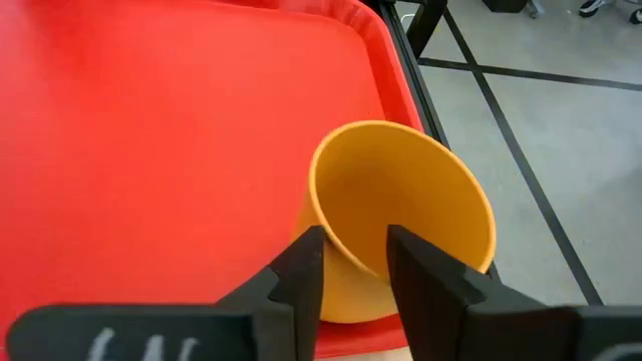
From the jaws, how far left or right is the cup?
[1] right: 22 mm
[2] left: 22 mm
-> [1]
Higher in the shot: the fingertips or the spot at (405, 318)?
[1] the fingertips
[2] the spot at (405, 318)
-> [1]
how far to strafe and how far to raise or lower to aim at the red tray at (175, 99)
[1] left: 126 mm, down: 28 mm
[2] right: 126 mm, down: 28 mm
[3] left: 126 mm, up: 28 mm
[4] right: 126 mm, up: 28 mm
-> [3]
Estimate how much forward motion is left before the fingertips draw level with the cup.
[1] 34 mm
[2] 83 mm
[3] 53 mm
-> [3]
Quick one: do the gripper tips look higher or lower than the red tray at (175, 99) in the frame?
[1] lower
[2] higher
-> [1]
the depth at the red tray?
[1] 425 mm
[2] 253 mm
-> [2]
